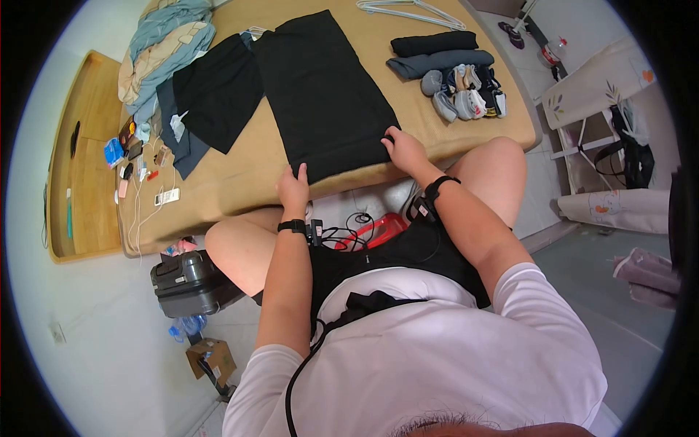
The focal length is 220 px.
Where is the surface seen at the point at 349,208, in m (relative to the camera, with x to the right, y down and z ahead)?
(0.012, -0.063, 1.007)

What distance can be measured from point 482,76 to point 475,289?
2.057 ft

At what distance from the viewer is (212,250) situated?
1.680 ft

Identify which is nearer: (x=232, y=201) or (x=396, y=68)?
(x=396, y=68)

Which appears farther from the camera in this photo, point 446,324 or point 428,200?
point 428,200

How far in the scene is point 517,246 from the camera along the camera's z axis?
29.7cm

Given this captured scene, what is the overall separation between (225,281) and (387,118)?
27.28 inches

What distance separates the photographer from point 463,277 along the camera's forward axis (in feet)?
1.361

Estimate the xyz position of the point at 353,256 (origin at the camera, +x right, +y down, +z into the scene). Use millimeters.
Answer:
(15, 82, 536)

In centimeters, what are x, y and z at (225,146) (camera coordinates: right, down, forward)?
(-39.4, -24.6, 61.8)

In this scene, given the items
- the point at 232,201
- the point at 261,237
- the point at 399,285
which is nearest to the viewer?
the point at 399,285

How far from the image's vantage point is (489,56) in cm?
47.5

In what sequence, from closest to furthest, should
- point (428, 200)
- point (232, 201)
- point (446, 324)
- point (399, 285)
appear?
point (446, 324) → point (399, 285) → point (428, 200) → point (232, 201)

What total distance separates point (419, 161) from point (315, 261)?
1.056 ft

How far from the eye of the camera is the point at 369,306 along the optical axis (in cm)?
36.5

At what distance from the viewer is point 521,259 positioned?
28.0 centimetres

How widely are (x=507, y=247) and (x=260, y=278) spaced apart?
51.9 cm

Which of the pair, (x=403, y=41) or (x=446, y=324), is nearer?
(x=446, y=324)

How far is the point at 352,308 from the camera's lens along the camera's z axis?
0.385 m

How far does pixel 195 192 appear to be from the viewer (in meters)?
0.633

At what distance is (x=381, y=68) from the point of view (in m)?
0.549

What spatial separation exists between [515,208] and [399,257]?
30.0cm

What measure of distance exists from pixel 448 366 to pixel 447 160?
1.761ft
